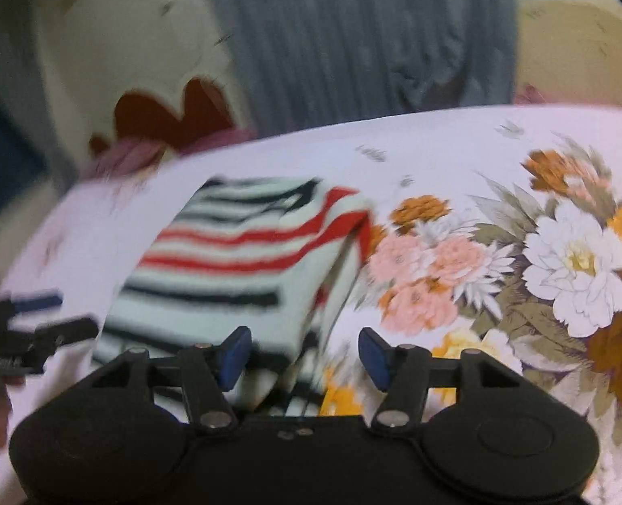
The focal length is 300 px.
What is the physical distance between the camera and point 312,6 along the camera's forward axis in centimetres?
106.7

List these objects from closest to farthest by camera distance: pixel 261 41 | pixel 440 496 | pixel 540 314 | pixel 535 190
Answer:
pixel 440 496, pixel 540 314, pixel 535 190, pixel 261 41

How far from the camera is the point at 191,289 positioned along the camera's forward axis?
23.0cm

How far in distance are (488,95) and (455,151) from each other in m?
1.128

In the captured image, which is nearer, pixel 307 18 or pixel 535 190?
pixel 535 190

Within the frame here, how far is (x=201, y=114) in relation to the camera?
5.186 feet

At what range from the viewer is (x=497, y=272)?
0.209m

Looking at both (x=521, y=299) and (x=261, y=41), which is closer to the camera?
(x=521, y=299)

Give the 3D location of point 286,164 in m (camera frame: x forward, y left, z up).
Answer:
(0.446, 0.037, 0.135)

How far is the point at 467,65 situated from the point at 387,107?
47.3cm

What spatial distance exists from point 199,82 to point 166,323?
1708 mm

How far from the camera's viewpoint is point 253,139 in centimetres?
160.4

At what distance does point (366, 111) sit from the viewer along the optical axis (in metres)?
1.392

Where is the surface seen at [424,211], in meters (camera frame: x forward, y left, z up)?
(0.287, -0.114, 0.042)

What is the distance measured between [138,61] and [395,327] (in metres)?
2.111

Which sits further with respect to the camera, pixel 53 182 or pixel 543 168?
pixel 53 182

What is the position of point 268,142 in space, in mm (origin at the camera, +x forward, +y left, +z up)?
(547, 81, 212)

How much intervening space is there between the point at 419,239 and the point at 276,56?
143.8cm

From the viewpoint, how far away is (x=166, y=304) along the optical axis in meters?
0.225

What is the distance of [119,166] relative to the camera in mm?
1303

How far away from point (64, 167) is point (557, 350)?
8.591 ft

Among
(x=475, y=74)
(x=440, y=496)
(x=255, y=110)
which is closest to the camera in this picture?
(x=440, y=496)

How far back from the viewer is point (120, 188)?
63.2 cm
